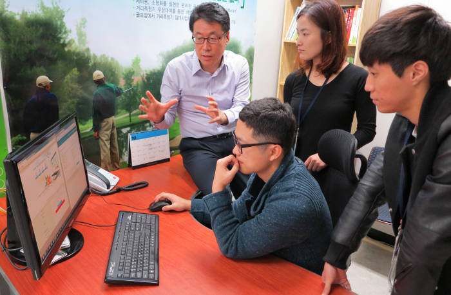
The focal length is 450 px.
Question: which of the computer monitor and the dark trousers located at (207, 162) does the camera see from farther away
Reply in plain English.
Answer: The dark trousers is deeper.

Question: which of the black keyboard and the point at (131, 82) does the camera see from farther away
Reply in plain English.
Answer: The point at (131, 82) is deeper.

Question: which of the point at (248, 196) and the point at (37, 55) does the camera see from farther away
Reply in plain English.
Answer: The point at (37, 55) is deeper.

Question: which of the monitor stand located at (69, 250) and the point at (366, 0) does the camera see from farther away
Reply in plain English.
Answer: The point at (366, 0) is deeper.

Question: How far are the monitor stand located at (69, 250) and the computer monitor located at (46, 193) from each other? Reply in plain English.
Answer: Around 0.23 m.

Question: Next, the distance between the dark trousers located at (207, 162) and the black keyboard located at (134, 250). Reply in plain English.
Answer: Looks like 0.67 m.

